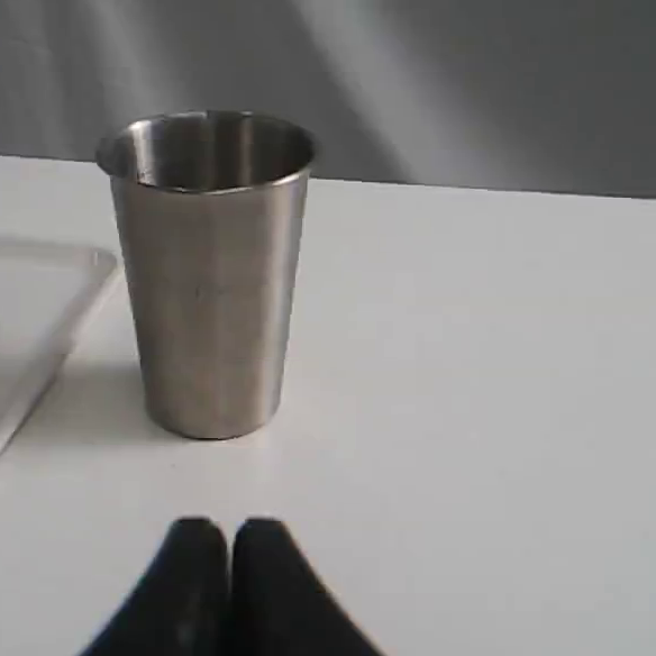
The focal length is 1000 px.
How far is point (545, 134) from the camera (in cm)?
126.8
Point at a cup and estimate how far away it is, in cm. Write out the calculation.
Position in the image: (205, 170)
Endpoints: (166, 428), (212, 111)
Apparent size = √((212 - 166)² + (428 - 111)²) = 320 px
Real size ≈ 14.7 cm
Distance from the camera = focal length × real size / apparent size = 1000 × 14.7 / 320 = 45.9 cm
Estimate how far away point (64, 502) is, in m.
0.42
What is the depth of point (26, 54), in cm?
135.8
